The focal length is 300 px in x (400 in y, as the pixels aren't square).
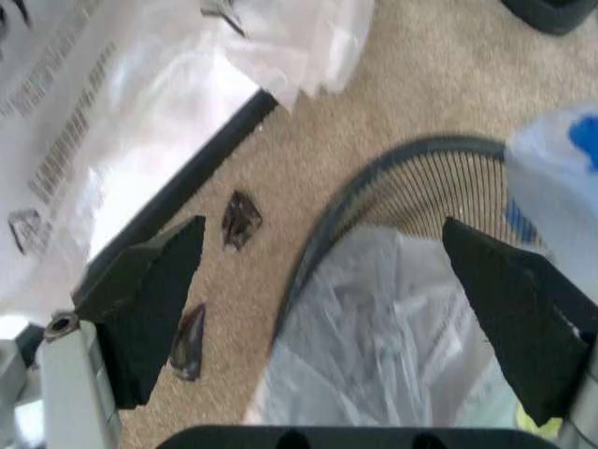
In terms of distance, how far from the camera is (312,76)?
243 mm

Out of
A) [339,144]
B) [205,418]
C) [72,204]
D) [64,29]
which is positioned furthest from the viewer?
[339,144]

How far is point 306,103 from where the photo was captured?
0.489 meters

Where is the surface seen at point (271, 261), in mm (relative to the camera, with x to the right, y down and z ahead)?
(-37, 35, 428)

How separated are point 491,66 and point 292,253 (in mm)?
450

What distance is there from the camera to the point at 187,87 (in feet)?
0.913

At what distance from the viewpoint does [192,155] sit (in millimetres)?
389

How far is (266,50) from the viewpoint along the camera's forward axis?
9.40 inches

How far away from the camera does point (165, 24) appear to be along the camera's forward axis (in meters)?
0.215

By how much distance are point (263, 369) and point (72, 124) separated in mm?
300

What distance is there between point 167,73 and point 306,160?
25.6cm

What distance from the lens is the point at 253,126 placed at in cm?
46.0

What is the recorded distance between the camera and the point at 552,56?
1.855ft

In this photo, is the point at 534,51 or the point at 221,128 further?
the point at 534,51

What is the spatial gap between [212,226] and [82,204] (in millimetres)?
237

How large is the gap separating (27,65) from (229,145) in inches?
12.10

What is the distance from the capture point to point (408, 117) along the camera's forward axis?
0.507m

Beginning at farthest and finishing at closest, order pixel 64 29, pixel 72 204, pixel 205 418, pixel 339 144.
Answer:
pixel 339 144 > pixel 205 418 > pixel 72 204 > pixel 64 29

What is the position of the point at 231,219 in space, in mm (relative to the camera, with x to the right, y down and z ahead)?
(-94, -10, 432)

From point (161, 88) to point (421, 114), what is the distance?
1.378 feet

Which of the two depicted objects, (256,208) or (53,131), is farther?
(256,208)

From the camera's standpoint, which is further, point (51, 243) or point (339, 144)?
point (339, 144)

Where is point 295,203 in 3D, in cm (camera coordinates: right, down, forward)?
(-0.2, -2.8, 45.2)
